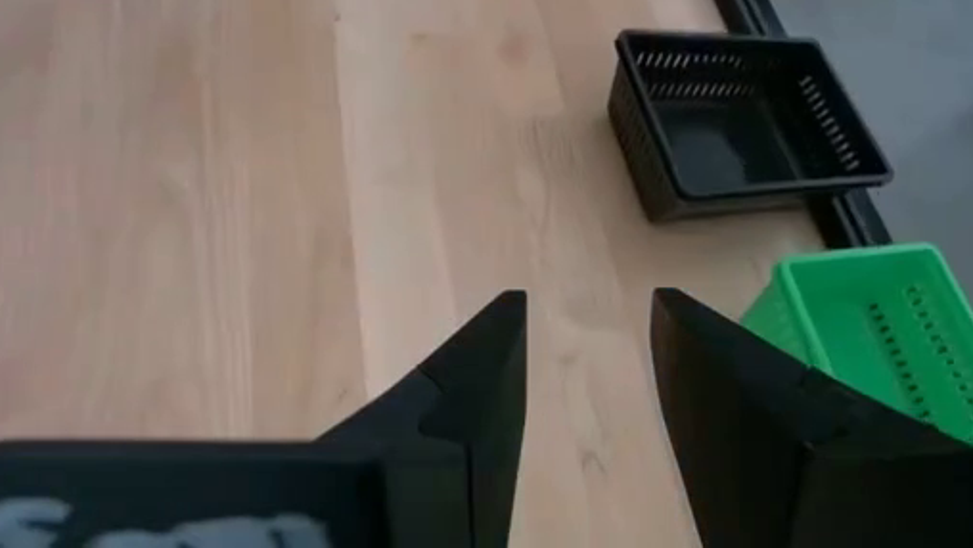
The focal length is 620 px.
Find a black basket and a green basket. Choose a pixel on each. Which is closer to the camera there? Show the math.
Black basket: pixel (740, 127), depth ≈ 42.7 cm
Green basket: pixel (862, 309), depth ≈ 36.7 cm
Compare the depths: 36.7 < 42.7
Closer: green basket
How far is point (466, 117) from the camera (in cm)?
37.2
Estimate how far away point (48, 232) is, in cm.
26.9
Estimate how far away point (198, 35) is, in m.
0.342
